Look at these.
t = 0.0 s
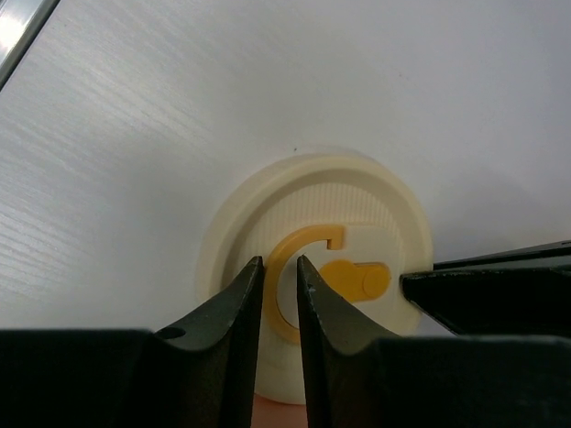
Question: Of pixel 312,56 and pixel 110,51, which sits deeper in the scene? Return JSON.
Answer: {"result": "pixel 312,56"}

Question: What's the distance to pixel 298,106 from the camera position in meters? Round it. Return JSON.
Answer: {"result_m": 0.16}

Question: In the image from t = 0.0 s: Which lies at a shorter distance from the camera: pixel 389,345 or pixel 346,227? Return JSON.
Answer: {"result": "pixel 389,345"}

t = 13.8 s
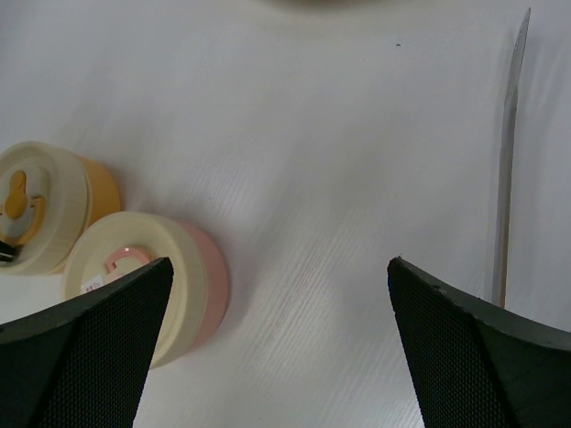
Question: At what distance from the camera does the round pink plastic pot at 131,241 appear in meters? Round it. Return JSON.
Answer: {"result_m": 0.26}

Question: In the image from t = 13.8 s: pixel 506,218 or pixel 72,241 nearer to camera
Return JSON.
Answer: {"result": "pixel 506,218"}

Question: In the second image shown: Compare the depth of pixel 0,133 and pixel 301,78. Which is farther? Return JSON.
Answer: {"result": "pixel 0,133"}

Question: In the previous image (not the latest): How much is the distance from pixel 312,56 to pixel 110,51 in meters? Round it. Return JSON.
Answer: {"result_m": 0.08}

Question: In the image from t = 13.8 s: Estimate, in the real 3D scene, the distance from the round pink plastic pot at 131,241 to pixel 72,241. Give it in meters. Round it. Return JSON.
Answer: {"result_m": 0.07}

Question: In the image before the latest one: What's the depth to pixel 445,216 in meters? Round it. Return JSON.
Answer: {"result_m": 0.20}

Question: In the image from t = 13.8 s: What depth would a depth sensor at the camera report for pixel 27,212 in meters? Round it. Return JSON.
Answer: {"result_m": 0.29}

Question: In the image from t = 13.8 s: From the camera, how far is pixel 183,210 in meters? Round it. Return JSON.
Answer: {"result_m": 0.32}

